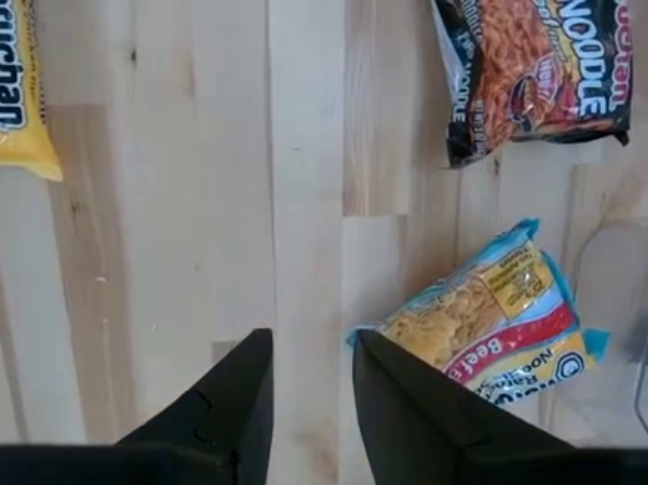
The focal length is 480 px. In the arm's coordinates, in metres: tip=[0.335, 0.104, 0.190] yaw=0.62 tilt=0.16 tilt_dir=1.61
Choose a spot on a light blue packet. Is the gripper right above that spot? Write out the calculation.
Light blue packet: at (484, 329)
Where the gripper would land: (260, 228)
Offset right in the image ≈ 0.130 m
Offset up in the image ≈ -0.054 m
Image right, in the arm's axes = (cos(yaw), sin(yaw)) = (cos(0.62), sin(0.62)) = (0.814, 0.581)
Image up, in the arm's axes = (-sin(yaw), cos(yaw)) = (-0.581, 0.814)
Move = offset right * image right + offset up * image up = 0.130 * (0.814, 0.581) + (-0.054) * (-0.581, 0.814) = (0.137, 0.032) m
Target = tip + move = (0.335, 0.104) + (0.137, 0.032) = (0.472, 0.136) m
Length of the move = sqrt(0.137^2 + 0.032^2) = 0.141 m
Lined up (within 0.02 m)? 0.141 >= 0.02, so no
